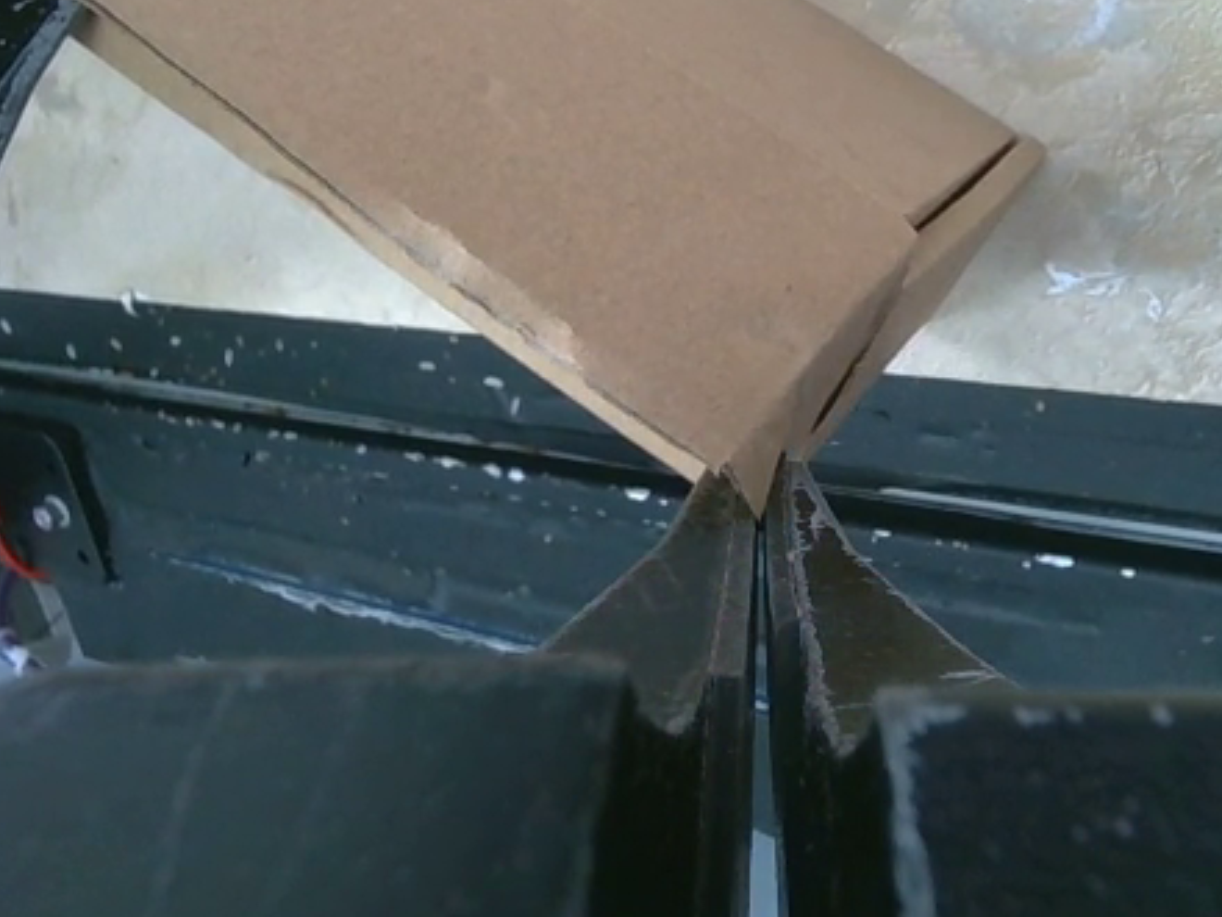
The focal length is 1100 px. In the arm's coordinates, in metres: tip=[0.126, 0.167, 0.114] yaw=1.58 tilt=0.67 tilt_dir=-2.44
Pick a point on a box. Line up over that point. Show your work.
Box: at (473, 84)
Going straight down, the gripper lands at: (985, 270)
Error right in the picture: about -0.047 m
Error up in the picture: about 0.049 m
Picture right, in the arm's axes = (cos(yaw), sin(yaw)) = (cos(1.58), sin(1.58)) = (-0.009, 1.000)
Picture up, in the arm's axes = (-sin(yaw), cos(yaw)) = (-1.000, -0.009)
Move = error right * picture right + error up * picture up = -0.047 * (-0.009, 1.000) + 0.049 * (-1.000, -0.009) = (-0.049, -0.047) m
Goal = tip + move = (0.126, 0.167) + (-0.049, -0.047) = (0.077, 0.120) m
Length of the move = sqrt((-0.049)^2 + (-0.047)^2) = 0.068 m
Lined up to begin with (within 0.02 m)? 0.068 >= 0.02, so no
